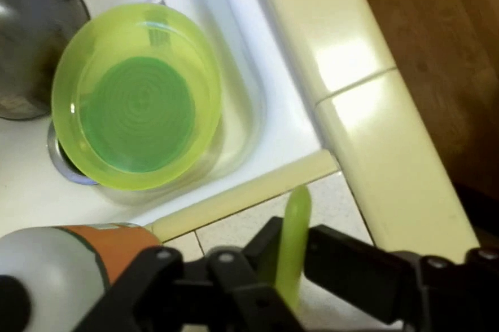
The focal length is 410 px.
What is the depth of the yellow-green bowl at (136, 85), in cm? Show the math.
Real span ≈ 17.9 cm
Opposite edges: (52, 96), (220, 96)
Span in the image = 220 − 52 = 168 px
Distance = focal length × real span / span in the image = 410 × 17.9 / 168 = 43.7 cm
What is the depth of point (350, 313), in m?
0.266
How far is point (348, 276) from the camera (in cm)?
15.3
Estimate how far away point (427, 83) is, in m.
1.082
